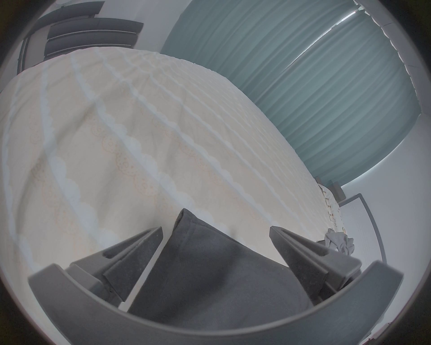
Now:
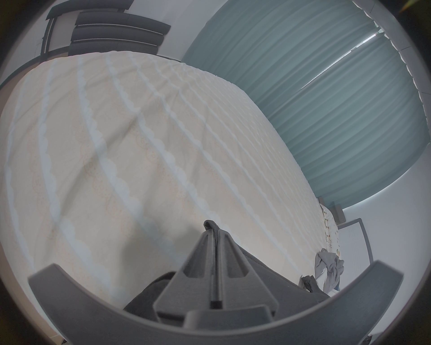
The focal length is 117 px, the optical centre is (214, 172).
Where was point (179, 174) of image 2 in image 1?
[148, 163]
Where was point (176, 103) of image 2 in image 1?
[146, 87]
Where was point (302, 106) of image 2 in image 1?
[287, 87]
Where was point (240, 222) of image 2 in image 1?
[240, 216]
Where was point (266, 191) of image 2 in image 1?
[265, 175]
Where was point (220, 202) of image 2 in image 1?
[209, 194]
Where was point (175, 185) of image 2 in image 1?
[142, 178]
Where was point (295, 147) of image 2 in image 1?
[285, 130]
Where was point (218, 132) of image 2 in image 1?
[200, 113]
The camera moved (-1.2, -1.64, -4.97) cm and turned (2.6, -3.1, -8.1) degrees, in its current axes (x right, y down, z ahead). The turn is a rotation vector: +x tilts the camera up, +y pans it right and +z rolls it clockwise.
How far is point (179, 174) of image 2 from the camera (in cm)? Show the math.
Same point in image 1: (148, 163)
Lens distortion: too large to triangulate
Depth ≈ 17.1 cm
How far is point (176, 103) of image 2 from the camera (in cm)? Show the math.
Same point in image 1: (146, 87)
Lens distortion: too large to triangulate
Depth ≈ 24.4 cm
